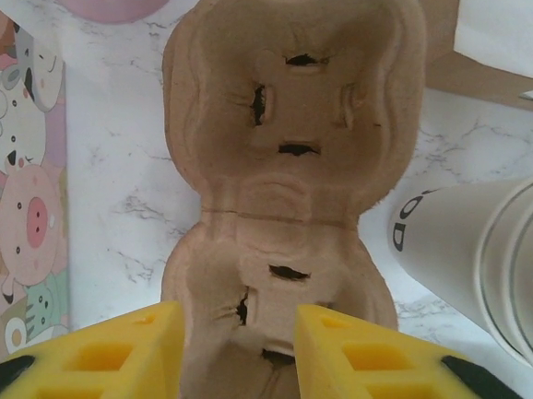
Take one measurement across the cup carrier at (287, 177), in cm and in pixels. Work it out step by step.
True span ≈ 9.2 cm
Edges: (183, 177), (399, 178)
Span in the image = √((399 - 183)² + (178 - 177)²) = 216 px
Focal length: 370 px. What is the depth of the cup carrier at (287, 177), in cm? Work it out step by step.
Distance from the camera = focal length × true span / span in the image = 370 × 9.2 / 216 = 15.8 cm
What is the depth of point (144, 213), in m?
0.25
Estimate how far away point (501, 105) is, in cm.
25.9
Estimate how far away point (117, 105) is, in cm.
25.0
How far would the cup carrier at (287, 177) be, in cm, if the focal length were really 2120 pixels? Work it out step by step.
Distance from the camera = focal length × true span / span in the image = 2120 × 9.2 / 216 = 90.3 cm
